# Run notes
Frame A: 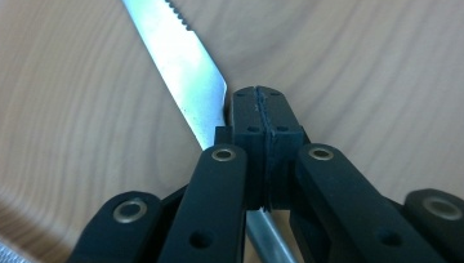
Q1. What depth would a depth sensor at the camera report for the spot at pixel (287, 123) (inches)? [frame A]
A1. 3.2

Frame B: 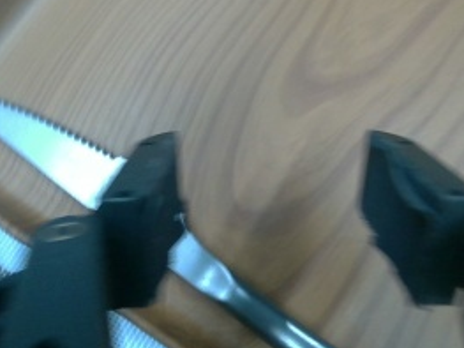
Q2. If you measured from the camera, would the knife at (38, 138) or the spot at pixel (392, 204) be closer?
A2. spot at pixel (392, 204)

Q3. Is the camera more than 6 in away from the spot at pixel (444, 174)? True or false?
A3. false

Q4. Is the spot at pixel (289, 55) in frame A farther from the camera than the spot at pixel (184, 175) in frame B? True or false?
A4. false

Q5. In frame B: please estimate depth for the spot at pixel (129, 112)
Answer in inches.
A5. 5.6

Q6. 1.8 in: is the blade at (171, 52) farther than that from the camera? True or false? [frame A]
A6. true

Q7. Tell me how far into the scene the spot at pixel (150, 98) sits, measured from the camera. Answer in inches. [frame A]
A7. 4.5

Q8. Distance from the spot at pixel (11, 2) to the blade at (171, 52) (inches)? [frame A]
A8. 3.2

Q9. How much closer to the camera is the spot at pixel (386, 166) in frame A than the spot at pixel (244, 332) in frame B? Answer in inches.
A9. 0.9

